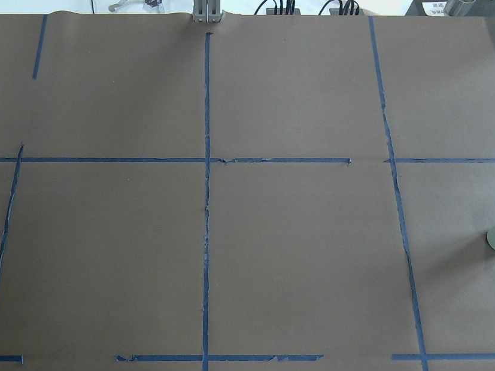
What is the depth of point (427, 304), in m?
0.792
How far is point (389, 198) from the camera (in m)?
0.867
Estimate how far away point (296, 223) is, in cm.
85.4
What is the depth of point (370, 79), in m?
0.977
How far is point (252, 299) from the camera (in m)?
0.794
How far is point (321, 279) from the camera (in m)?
0.810
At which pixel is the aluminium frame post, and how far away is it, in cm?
(206, 8), 99.1 cm
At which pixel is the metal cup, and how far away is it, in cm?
(454, 6), 107.6 cm
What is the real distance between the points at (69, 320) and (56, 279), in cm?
8.4
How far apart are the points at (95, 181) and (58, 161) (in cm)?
9.2
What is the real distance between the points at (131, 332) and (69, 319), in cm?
11.9
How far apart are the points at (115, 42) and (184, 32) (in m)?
0.169
